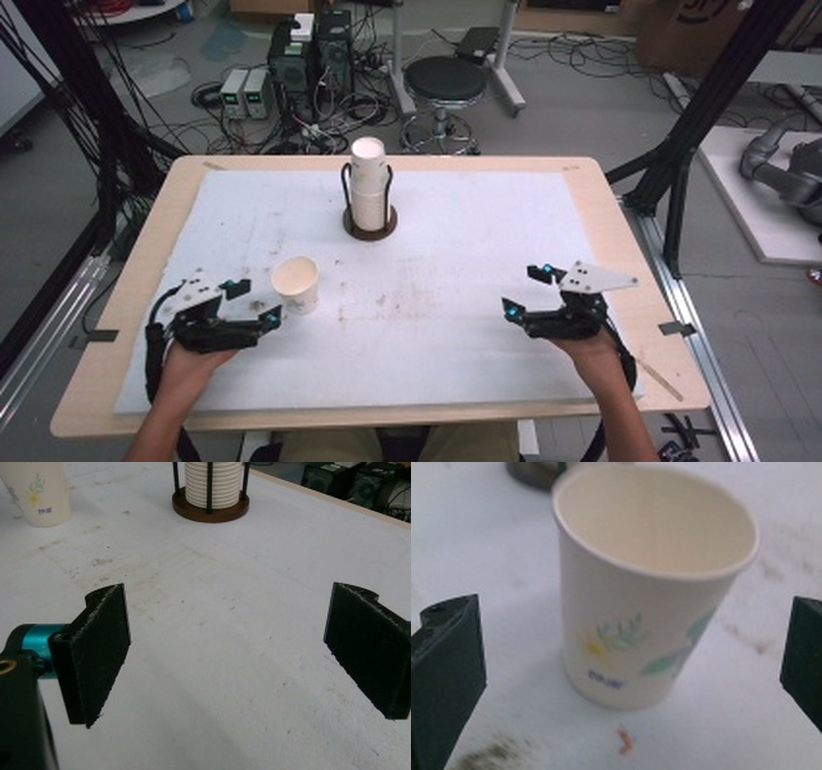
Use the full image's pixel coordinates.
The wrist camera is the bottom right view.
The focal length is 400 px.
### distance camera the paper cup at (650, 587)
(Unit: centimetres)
11.5 cm

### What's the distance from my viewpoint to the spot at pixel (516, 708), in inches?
6.5 in

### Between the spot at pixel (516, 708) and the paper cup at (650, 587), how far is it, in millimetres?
86 mm

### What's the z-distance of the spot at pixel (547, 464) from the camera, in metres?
0.305 m

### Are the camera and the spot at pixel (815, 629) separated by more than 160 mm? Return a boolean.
False

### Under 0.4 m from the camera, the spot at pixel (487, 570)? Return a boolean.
True

